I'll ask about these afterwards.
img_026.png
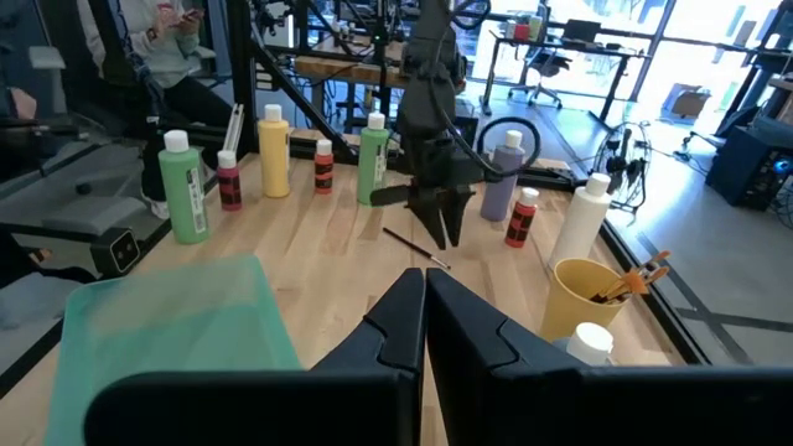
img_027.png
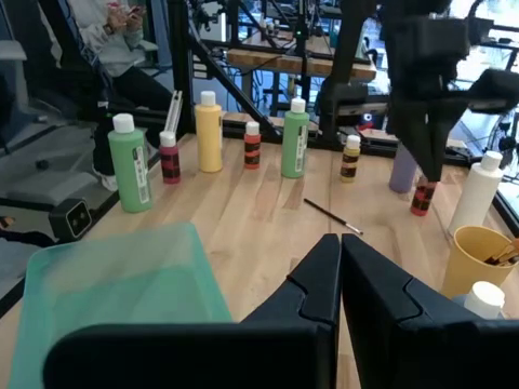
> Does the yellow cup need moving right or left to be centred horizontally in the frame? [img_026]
Left
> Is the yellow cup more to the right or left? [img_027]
Right
